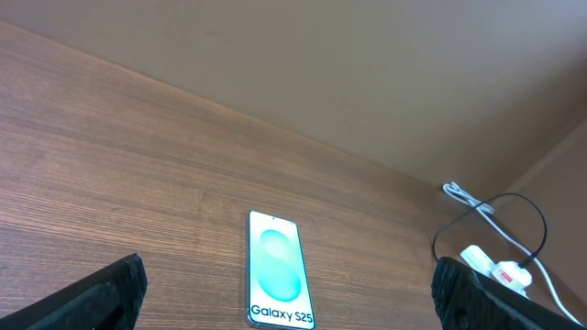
Lining up with the phone seen at [280, 310] — what's the left/right and up/down move for the gripper?
Left 12 mm, down 175 mm
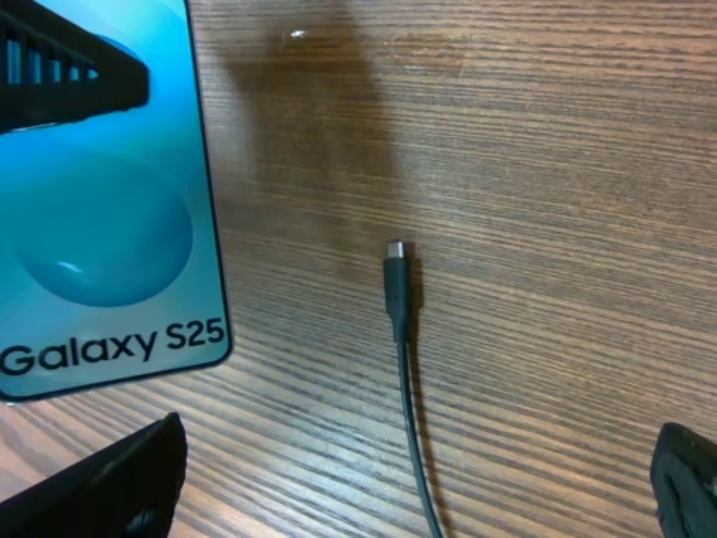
Lining up with the phone seen at [97, 254] — what's the left/right and up/down move for the gripper?
Left 104 mm, up 11 mm
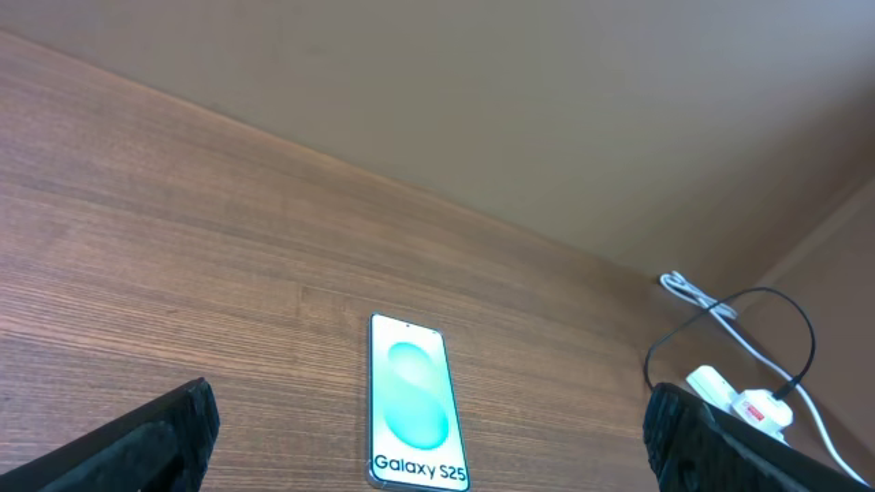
Lining up with the phone seen at [417, 462] — what's the left/right and up/down move for the gripper?
Left 12 mm, down 176 mm
